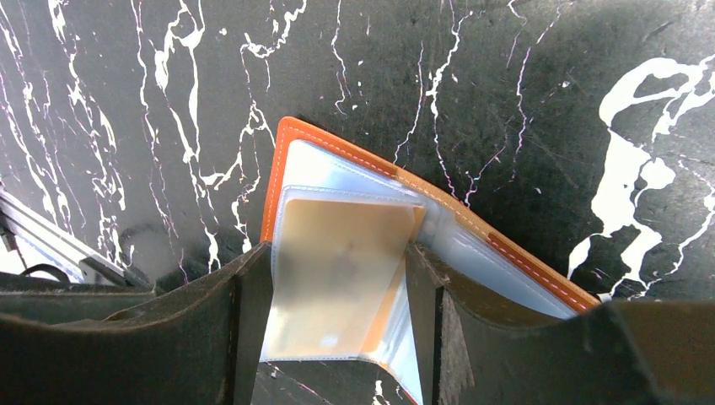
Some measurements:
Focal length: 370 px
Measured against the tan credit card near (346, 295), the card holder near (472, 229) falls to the right in the image.
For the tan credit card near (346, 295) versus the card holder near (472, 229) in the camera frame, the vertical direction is down.
